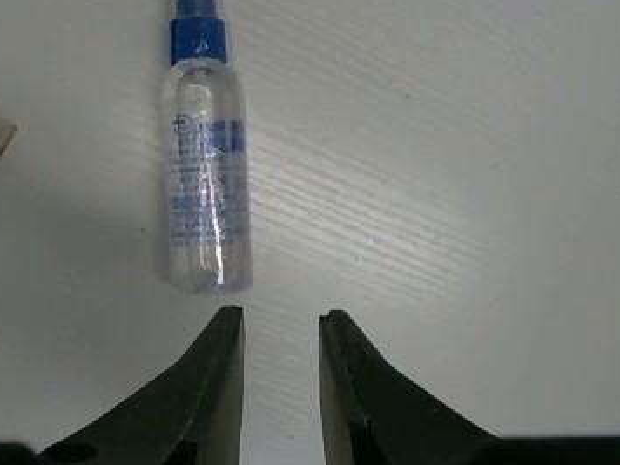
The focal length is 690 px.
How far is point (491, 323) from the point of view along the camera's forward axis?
31.5cm

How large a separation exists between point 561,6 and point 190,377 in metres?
0.28

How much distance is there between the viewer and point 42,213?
0.901 feet

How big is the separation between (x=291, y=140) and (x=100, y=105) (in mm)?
80

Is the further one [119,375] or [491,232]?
[491,232]

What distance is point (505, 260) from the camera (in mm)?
315

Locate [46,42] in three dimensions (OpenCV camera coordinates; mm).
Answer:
(-106, -76, 270)

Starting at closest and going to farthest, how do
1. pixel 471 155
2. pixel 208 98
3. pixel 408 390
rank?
pixel 408 390 → pixel 208 98 → pixel 471 155

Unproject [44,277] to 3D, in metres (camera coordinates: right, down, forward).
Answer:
(-0.108, 0.018, 0.276)

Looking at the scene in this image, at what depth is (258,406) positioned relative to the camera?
297 mm

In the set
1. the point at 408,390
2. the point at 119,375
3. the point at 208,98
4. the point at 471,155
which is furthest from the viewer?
the point at 471,155

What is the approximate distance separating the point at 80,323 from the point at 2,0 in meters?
0.13

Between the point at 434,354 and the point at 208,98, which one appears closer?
the point at 208,98

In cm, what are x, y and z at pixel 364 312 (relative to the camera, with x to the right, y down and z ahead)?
(2.4, 3.5, 30.3)

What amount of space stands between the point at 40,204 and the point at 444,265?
0.573ft

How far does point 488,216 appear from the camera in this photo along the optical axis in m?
0.31

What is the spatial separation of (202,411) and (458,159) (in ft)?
0.78

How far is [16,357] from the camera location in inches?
10.88

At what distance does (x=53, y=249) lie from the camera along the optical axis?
0.28 metres

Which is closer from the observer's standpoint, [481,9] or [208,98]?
[208,98]

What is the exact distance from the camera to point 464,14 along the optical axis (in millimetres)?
303

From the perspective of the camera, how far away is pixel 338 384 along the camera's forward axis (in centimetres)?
11.6

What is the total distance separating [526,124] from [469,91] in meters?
0.03
